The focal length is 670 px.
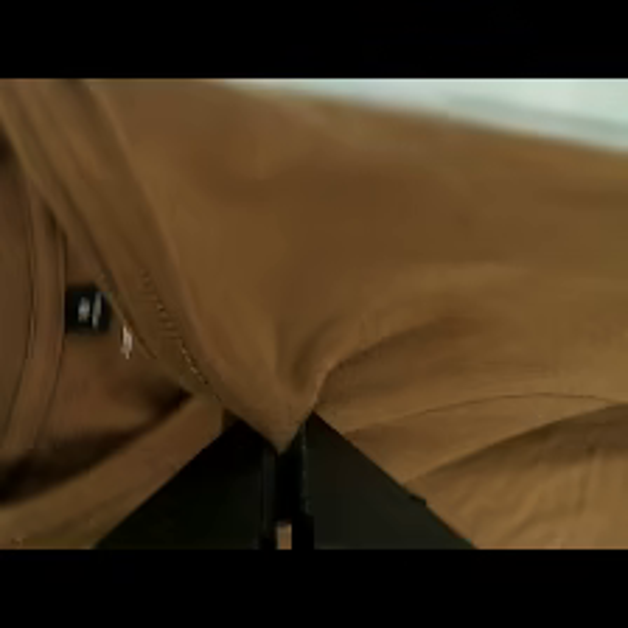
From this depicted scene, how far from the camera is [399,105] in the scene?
0.266 meters

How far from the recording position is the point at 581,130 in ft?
1.023

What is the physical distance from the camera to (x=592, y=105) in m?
0.312

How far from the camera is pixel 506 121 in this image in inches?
11.36

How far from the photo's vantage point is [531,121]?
296 millimetres

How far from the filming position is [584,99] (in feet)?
1.011

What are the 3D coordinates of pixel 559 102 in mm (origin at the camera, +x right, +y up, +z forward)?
(119, 100, 302)

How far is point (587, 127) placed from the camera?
313 mm

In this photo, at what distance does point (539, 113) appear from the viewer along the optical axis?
0.976 ft

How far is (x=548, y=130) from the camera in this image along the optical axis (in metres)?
0.301
